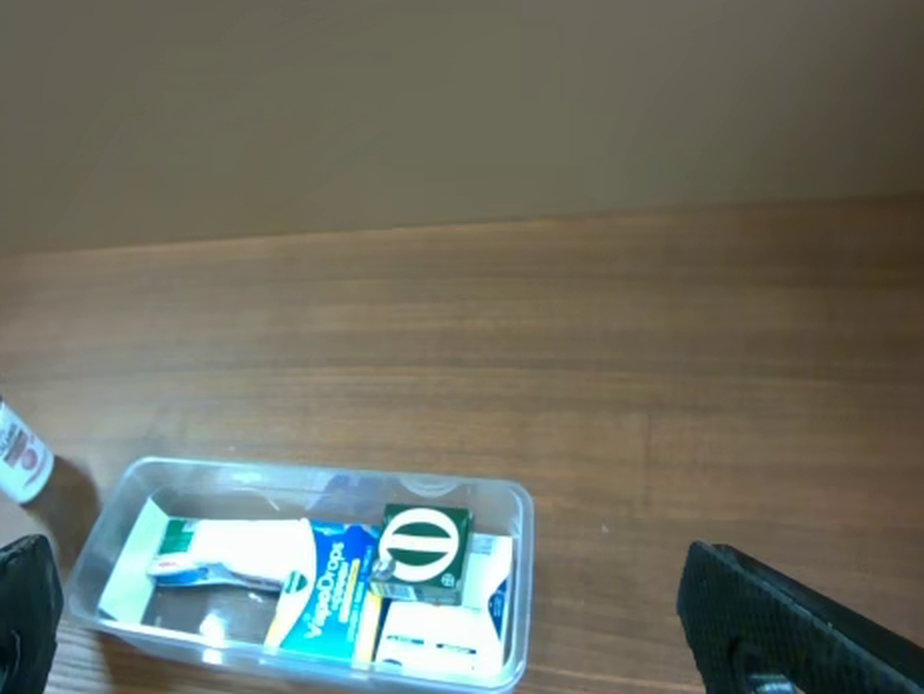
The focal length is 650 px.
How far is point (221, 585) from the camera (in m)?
0.532
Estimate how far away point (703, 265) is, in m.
0.678
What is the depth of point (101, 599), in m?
0.482
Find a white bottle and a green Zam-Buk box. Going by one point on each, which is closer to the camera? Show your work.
White bottle: at (3, 447), depth ≈ 58.8 cm
Green Zam-Buk box: at (417, 575), depth ≈ 43.4 cm
Comparison: 43.4 < 58.8
Answer: green Zam-Buk box
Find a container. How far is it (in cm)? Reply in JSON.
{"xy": [315, 495], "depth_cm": 50.2}
